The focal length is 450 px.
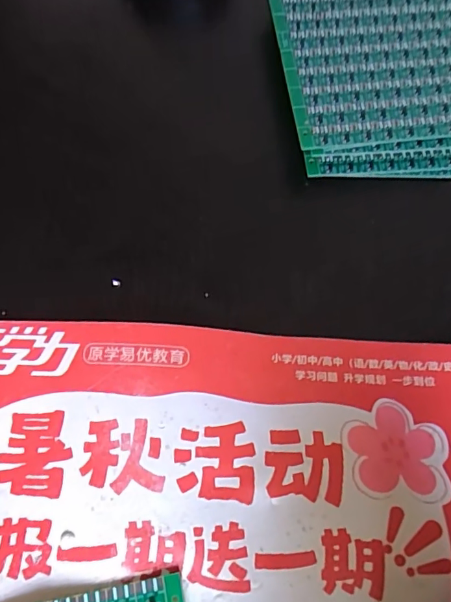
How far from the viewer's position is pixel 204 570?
129 mm

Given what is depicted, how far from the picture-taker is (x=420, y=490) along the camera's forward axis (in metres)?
0.137

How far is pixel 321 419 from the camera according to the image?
150 mm

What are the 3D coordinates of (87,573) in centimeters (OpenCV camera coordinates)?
(-4.1, 8.3, 12.8)

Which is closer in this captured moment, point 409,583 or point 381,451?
point 409,583

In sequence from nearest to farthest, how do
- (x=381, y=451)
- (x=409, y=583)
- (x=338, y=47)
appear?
(x=409, y=583) → (x=381, y=451) → (x=338, y=47)

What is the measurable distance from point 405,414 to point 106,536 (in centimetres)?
10.6

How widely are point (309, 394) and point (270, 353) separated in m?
0.020

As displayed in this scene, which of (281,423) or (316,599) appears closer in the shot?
(316,599)

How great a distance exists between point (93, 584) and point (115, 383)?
61 mm

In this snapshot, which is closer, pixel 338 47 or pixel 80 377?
pixel 80 377

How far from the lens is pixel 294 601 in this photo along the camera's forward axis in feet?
0.409

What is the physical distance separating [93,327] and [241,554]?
90mm

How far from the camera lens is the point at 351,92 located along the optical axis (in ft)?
0.612

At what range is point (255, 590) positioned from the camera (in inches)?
5.03

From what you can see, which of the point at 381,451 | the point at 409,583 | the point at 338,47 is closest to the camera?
the point at 409,583

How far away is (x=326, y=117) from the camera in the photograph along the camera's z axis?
0.596 ft

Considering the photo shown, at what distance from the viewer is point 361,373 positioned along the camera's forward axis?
0.515ft

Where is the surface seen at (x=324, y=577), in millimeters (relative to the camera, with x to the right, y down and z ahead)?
(30, 83, 126)

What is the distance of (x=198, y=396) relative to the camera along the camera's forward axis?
14.7cm

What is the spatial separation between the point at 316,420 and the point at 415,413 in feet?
0.114

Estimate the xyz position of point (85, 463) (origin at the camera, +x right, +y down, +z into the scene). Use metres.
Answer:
(-0.044, 0.052, 0.139)

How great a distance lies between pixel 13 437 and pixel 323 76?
17.8cm
